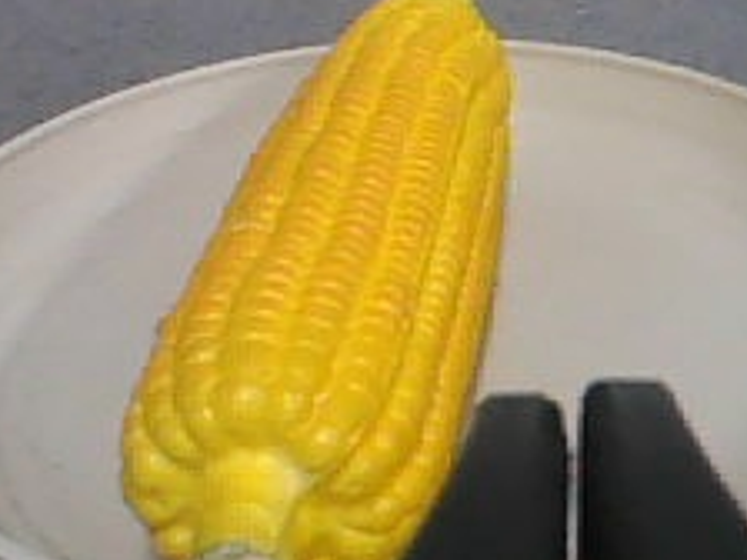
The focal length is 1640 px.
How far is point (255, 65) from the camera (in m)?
0.38
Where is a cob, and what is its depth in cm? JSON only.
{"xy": [311, 371], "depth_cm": 23.5}
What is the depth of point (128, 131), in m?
0.35
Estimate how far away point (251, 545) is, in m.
0.22
